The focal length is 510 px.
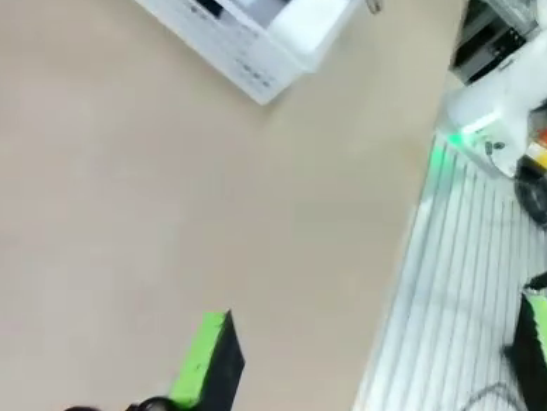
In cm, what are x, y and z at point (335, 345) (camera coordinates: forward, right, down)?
(41.8, 5.0, 11.9)

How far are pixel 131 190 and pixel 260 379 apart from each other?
169 mm

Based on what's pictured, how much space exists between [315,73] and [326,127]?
71 millimetres

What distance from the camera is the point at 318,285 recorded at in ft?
1.43

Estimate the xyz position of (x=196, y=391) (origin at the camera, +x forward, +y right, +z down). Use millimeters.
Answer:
(108, -18, 41)

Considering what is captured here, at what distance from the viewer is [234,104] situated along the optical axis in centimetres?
47.0

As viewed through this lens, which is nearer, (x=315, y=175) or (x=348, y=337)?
(x=348, y=337)

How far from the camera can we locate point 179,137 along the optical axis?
0.42m

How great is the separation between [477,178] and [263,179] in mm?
630

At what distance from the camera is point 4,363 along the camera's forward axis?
27.2cm

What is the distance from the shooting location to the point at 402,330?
659mm

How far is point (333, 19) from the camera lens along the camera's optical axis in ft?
1.61

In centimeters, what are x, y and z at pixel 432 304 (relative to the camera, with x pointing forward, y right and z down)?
(71.4, 23.0, 14.9)

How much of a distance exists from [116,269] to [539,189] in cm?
98.0

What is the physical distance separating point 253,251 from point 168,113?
0.447 feet

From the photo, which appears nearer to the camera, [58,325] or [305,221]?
[58,325]

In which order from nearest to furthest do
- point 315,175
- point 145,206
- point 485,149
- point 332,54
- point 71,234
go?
point 71,234, point 145,206, point 315,175, point 332,54, point 485,149

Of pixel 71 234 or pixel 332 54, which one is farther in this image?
pixel 332 54

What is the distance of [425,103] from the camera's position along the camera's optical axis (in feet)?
2.19

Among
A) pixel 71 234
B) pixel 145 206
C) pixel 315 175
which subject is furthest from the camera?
pixel 315 175

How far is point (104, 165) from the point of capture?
37.0cm

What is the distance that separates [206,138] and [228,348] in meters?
0.32

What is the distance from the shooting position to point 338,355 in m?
0.41
